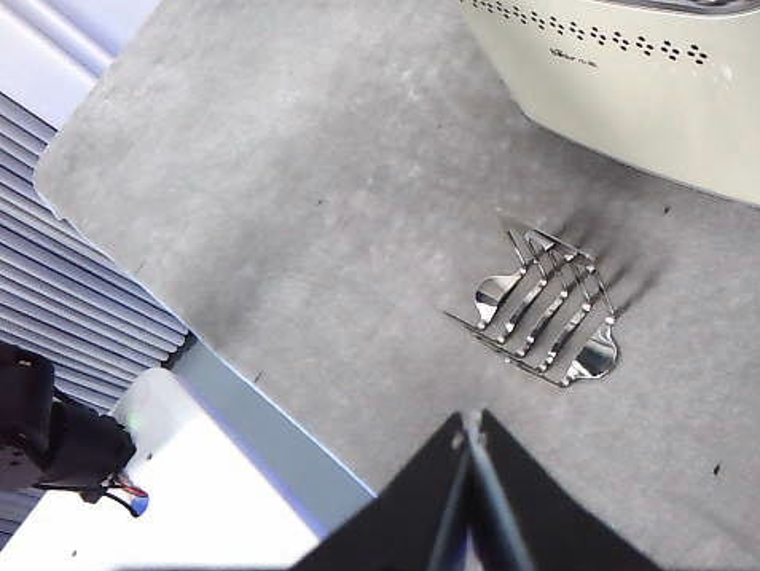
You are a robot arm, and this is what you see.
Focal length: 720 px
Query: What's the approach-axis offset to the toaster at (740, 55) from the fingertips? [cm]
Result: 21.2 cm.
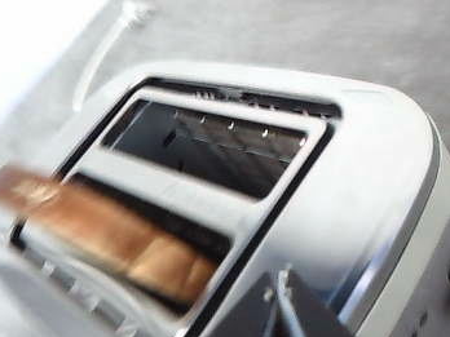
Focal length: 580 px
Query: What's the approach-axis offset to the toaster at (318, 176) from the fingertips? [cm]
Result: 9.5 cm.
